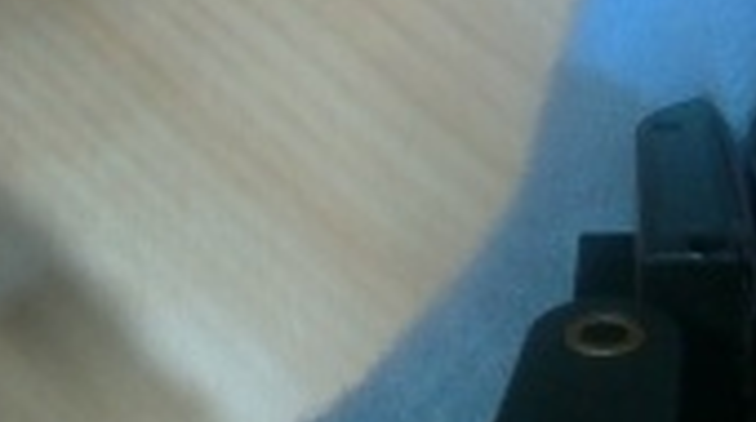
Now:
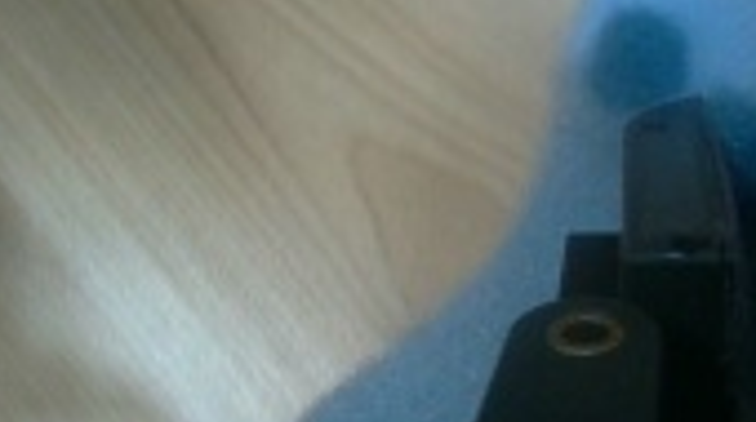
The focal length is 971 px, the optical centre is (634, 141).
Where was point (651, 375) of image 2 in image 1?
on the gripper
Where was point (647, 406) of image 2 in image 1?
on the gripper
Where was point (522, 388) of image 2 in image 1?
on the gripper
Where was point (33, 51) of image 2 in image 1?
out of view
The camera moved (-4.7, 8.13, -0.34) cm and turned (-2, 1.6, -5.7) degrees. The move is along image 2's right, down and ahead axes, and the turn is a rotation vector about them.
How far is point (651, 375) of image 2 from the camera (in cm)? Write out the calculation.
Same point in image 1: it moves with the camera, so can't triangulate
Depth ≈ 6.7 cm
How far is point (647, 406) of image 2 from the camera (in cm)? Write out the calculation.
Same point in image 1: it moves with the camera, so can't triangulate
Depth ≈ 6.4 cm
